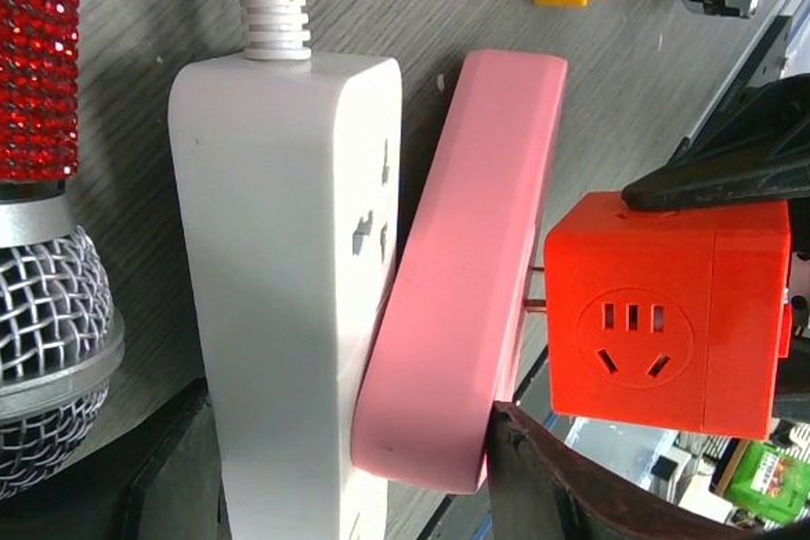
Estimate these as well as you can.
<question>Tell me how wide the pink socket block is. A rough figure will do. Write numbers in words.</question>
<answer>three centimetres</answer>
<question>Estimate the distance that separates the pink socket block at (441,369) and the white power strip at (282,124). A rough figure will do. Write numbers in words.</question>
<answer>six centimetres</answer>
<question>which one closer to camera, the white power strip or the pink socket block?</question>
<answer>the white power strip</answer>
